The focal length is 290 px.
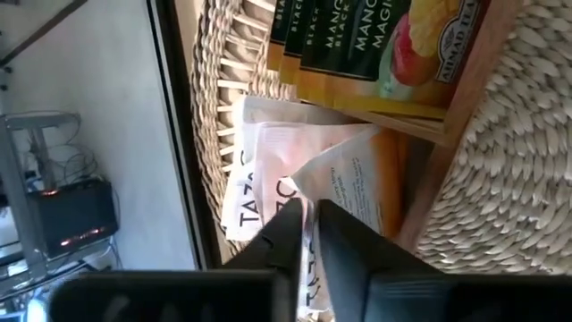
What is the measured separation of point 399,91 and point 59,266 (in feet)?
10.30

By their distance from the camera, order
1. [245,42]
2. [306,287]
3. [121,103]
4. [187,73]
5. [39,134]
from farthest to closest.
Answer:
[39,134] → [121,103] → [187,73] → [245,42] → [306,287]

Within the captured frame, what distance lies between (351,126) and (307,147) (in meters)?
0.02

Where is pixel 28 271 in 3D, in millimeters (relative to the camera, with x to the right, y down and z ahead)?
(-2049, 846, 2258)

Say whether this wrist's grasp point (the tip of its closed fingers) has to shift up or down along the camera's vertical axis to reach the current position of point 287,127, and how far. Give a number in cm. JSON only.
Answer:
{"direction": "up", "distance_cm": 3.4}

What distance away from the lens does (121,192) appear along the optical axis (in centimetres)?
233.3

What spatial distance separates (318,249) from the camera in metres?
0.10

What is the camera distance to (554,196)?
0.13 metres

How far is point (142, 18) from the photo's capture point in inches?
67.47

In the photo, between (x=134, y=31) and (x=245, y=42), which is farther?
(x=134, y=31)

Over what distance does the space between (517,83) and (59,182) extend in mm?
3133

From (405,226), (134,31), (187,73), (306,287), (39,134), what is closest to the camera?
(306,287)

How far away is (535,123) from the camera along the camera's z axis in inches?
5.19

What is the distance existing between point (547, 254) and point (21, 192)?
288.3 centimetres

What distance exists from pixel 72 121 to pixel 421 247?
308.4 cm

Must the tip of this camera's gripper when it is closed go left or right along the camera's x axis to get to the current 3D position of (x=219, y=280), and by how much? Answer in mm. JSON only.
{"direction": "left", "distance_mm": 18}

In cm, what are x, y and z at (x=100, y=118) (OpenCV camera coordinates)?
(-148.2, -35.9, 226.6)

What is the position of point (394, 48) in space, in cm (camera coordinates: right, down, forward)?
(4.3, -4.7, 11.7)

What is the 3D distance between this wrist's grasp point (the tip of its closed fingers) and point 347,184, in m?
0.02

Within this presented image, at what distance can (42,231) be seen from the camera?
6.948 feet

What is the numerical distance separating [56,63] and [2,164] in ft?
3.19

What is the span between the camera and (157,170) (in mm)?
1966

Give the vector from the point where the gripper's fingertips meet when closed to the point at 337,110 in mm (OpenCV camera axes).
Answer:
(11, -42, 17)

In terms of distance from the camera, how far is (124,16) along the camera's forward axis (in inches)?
71.44

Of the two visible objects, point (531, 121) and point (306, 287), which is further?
point (531, 121)

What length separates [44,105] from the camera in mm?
2838

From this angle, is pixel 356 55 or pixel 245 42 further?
pixel 245 42
